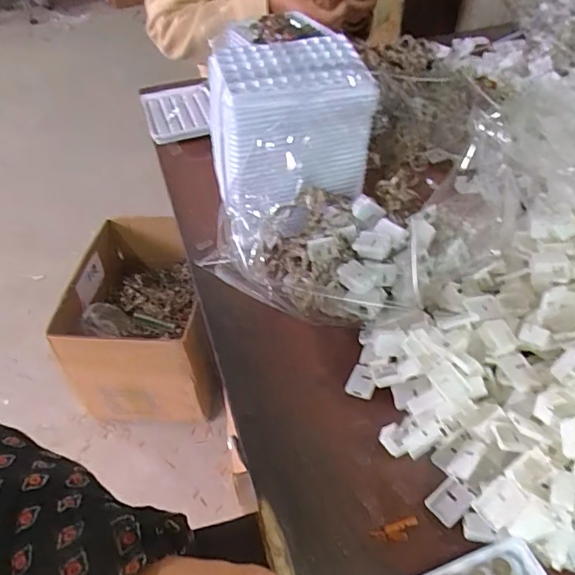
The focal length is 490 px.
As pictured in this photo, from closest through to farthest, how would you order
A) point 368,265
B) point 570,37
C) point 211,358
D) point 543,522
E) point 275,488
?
point 543,522 < point 275,488 < point 368,265 < point 570,37 < point 211,358

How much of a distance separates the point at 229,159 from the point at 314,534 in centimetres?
30.6

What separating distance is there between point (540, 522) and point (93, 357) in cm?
86.7

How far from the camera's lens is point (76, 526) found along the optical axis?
0.246 meters

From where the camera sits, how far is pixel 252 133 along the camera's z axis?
414 millimetres

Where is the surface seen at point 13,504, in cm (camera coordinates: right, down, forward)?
(-14.6, 11.6, 26.3)

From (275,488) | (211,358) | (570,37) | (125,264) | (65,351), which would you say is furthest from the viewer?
(125,264)

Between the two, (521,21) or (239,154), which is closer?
(239,154)

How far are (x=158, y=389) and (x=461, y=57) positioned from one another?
82.9 cm

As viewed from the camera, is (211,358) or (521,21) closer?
(521,21)

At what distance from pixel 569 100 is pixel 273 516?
55.9cm

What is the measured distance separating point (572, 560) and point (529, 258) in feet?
0.709

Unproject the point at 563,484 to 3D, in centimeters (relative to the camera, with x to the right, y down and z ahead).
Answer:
(16.9, 12.1, 30.2)

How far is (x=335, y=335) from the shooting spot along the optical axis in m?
0.409

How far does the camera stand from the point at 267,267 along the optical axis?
44.9cm

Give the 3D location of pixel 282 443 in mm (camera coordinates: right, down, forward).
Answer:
(-3, 114, 361)

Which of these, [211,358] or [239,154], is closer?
[239,154]

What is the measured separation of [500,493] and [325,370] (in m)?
0.150

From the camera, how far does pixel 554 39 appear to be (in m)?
0.696

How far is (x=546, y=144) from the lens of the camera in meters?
0.562

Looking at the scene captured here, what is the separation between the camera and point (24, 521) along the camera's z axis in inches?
10.07

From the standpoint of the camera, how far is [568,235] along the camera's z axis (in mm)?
388

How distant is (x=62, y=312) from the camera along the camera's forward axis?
1.013 m
